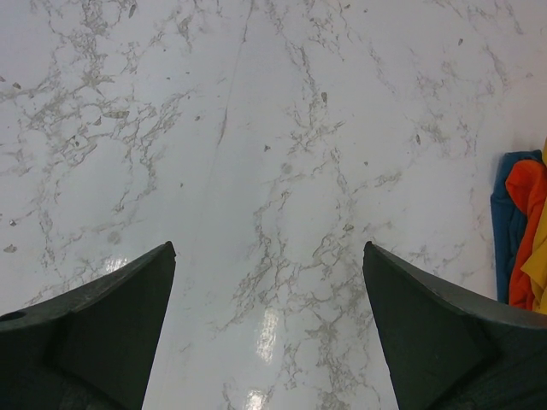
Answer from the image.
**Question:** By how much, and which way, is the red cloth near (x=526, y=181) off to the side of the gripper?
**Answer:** right: 29.7 centimeters

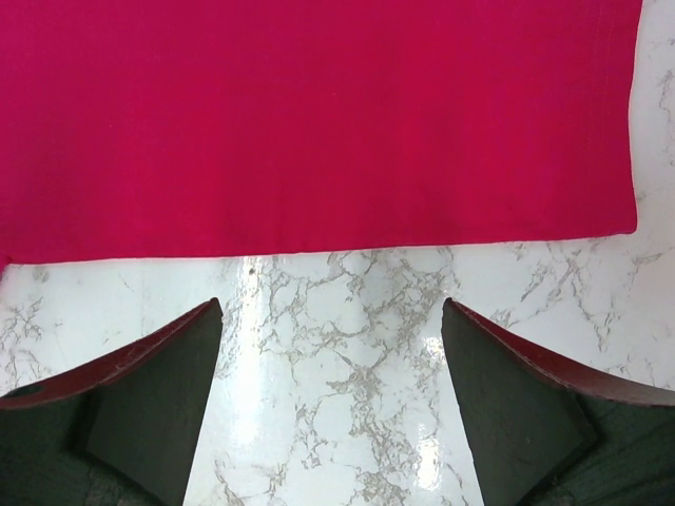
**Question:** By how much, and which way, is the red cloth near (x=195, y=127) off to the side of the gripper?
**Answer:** left: 8.9 centimeters

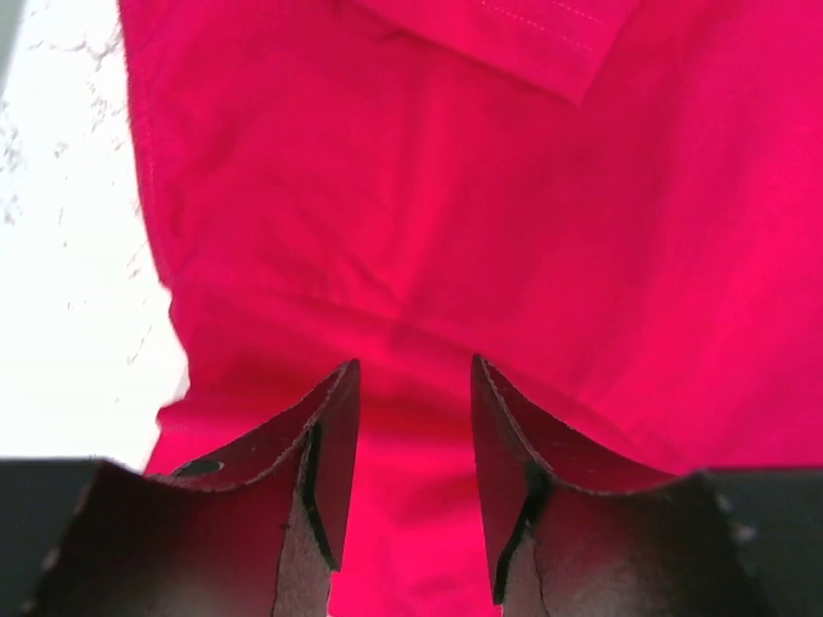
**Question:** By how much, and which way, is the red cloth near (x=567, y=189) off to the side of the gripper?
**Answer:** right: 5.4 centimeters

